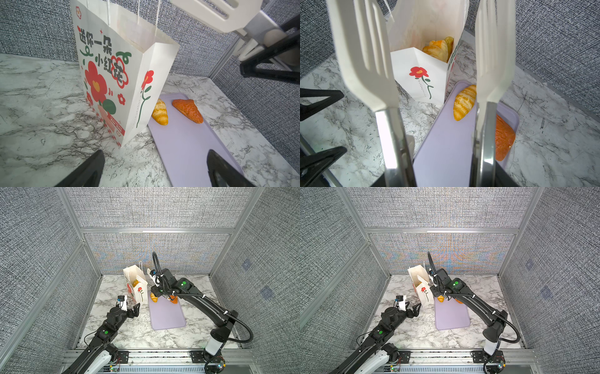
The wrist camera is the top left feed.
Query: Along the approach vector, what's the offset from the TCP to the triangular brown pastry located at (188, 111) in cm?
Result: 30.3 centimetres
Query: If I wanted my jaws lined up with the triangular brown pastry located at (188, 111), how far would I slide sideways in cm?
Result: 14.6 centimetres right
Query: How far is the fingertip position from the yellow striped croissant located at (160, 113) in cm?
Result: 28.7 centimetres
